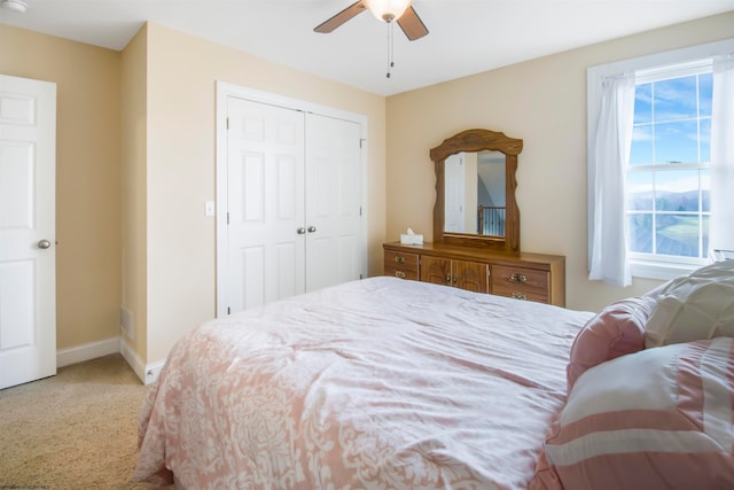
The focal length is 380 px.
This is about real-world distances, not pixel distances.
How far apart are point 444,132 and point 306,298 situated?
2.64 metres

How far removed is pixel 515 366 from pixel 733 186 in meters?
2.40

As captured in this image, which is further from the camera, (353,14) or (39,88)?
(39,88)

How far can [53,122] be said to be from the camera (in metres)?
2.68

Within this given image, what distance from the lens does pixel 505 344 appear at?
140 cm

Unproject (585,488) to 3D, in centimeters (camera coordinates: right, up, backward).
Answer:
(36, -40, -62)

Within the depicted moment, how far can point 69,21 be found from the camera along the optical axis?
2.59m

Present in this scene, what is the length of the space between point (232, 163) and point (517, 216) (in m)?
2.57

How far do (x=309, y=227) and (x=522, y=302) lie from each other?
229 centimetres

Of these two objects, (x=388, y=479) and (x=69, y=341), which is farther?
(x=69, y=341)

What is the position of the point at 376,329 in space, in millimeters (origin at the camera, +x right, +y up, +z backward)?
(41, -357, -1589)

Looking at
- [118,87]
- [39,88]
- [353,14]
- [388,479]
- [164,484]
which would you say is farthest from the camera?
[118,87]

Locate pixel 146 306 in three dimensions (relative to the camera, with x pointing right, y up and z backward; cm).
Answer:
(-158, -44, -270)

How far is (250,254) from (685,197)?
11.2ft

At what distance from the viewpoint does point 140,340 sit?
2785 mm

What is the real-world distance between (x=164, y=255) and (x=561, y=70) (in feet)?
11.5

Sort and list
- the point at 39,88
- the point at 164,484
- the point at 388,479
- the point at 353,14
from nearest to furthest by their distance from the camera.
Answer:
the point at 388,479 → the point at 164,484 → the point at 353,14 → the point at 39,88

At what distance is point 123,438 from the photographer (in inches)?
80.7

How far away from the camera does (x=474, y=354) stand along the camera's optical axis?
52.3 inches

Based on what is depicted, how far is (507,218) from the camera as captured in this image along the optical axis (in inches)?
139

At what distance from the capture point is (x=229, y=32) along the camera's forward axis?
9.23 ft

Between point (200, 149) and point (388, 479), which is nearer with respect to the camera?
point (388, 479)

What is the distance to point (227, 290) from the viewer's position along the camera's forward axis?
312 centimetres
